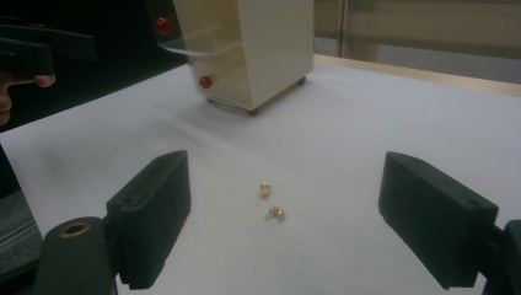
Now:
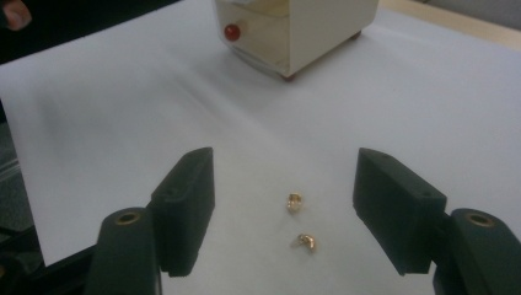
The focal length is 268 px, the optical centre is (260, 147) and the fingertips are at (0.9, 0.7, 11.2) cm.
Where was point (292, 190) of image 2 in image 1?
[261, 182]
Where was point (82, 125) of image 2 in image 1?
[82, 165]
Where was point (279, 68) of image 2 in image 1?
[244, 104]
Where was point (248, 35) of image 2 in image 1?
[218, 82]
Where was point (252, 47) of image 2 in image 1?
[222, 93]
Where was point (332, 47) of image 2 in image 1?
[284, 88]
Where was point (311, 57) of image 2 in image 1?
[268, 95]
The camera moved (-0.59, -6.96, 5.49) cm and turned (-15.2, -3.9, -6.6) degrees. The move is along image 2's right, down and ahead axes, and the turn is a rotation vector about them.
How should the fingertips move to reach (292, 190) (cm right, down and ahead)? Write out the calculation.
Same point in image 1: (261, 182)
Lens distortion: small
With the camera's turn undone = (261, 182) rotated by (15.2, 3.9, 6.6) degrees = (279, 112)
Disparity in y = 112 - 190 = -78 px
Pixels from centre = 112 - 147 = -35 px
Depth = (focal length * move down - pixels from centre * move ahead) / disparity = (268 * (-6.96) - (-35) * 5.49) / (-78) = (-1865.28 - (-192.15)) / (-78) = -1673.13 / (-78) = 21.5 cm
Right of the camera = (x - centre x) * depth / focal length = (292 - 260) * 21.5 / 268 = 2.6 cm
Down from the camera = (y - centre y) * depth / focal length = (190 - 147) * 21.5 / 268 = 3.4 cm
Offset = (right, down, depth) - fingertips = (2.6, 3.4, 21.5) - (0.9, 0.7, 11.2) = (1.7, 2.7, 10.3) cm
Between the fingers? no
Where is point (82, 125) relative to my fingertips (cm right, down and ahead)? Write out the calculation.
Same point in image 1: (82, 165)
Lens distortion: small
With the camera's turn undone = (82, 165) rotated by (15.2, 3.9, 6.6) degrees = (106, 75)
Disparity in y = 75 - 125 = -50 px
Pixels from centre = 75 - 147 = -72 px
Depth = (focal length * move down - pixels from centre * move ahead) / disparity = (268 * (-6.96) - (-72) * 5.49) / (-50) = (-1865.28 - (-395.28)) / (-50) = -1470 / (-50) = 29.4 cm
Right of the camera = (x - centre x) * depth / focal length = (82 - 260) * 29.4 / 268 = -19.5 cm
Down from the camera = (y - centre y) * depth / focal length = (125 - 147) * 29.4 / 268 = -2.4 cm
Offset = (right, down, depth) - fingertips = (-19.5, -2.4, 29.4) - (0.9, 0.7, 11.2) = (-20.4, -3.1, 18.2) cm
Between the fingers? no
